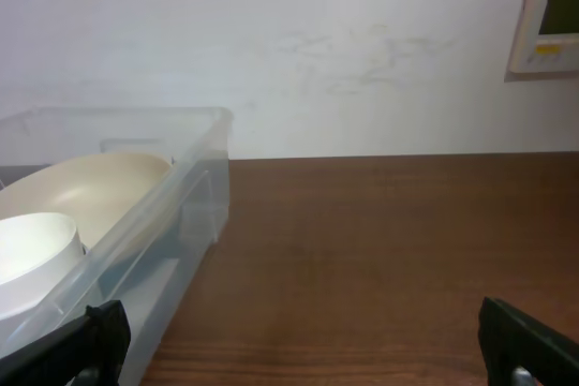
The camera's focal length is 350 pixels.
From the fingertips, the distance to the container seen at <142, 275> comes to 0.18 metres.
